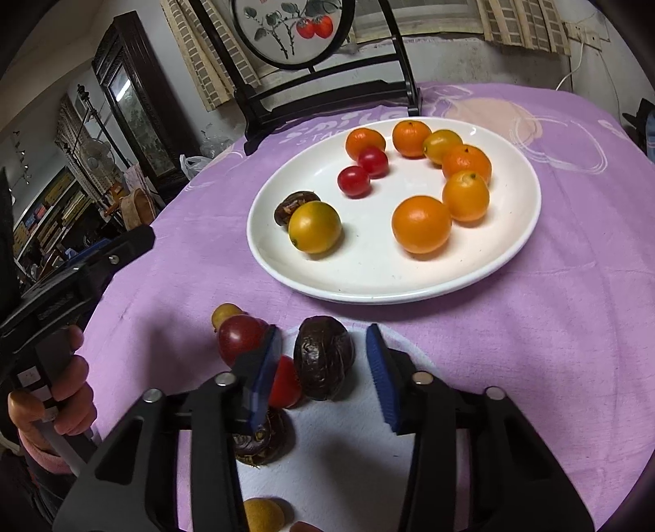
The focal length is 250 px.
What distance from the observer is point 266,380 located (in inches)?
3.33

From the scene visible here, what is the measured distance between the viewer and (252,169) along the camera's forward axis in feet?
1.25

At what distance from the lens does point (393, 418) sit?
0.07 m

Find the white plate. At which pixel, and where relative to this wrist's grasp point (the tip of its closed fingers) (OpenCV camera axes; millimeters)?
[368,274], offset (28, -32, 39)

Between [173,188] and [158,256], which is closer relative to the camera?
[158,256]

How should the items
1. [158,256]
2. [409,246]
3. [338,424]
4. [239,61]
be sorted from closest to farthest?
[338,424] < [409,246] < [158,256] < [239,61]

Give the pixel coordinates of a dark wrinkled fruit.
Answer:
(323, 357)

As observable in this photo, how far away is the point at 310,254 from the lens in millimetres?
199

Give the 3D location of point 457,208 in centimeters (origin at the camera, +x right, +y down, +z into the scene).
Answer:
(9.0, -4.0, 15.1)

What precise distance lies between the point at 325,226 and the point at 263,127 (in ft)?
1.49

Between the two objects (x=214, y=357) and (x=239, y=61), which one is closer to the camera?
(x=214, y=357)

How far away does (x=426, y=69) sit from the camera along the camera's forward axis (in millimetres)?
691

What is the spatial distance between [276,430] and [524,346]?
148 mm

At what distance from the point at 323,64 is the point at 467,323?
1.13 meters

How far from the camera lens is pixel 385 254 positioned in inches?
6.88

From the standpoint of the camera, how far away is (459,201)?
0.15 meters

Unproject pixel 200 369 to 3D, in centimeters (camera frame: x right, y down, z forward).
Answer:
(-9.9, 8.2, 17.3)

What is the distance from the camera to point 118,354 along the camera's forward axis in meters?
0.22

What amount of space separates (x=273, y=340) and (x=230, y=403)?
1.54 inches

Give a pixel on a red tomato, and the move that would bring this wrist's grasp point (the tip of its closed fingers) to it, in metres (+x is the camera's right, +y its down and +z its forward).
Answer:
(285, 383), offset (-0.023, 0.027, -0.003)
